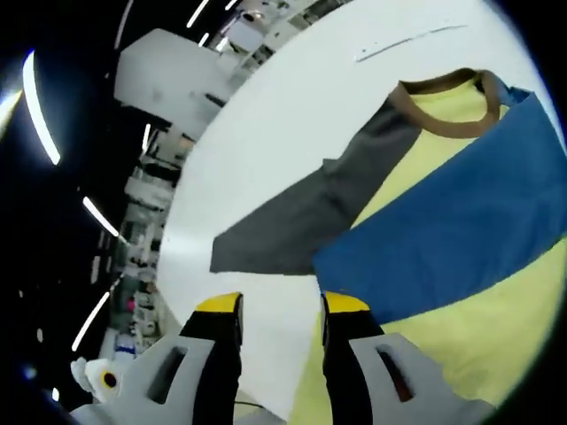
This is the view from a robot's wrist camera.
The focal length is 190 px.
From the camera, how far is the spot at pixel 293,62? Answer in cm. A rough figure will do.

~46 centimetres

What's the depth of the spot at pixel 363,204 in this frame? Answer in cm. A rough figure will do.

~17 centimetres

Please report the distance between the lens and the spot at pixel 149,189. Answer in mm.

~4478 millimetres

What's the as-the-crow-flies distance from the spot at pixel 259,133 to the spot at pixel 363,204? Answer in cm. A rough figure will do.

~35 centimetres

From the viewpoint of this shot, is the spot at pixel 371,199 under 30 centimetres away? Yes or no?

yes

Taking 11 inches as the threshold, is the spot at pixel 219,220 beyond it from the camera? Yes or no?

yes

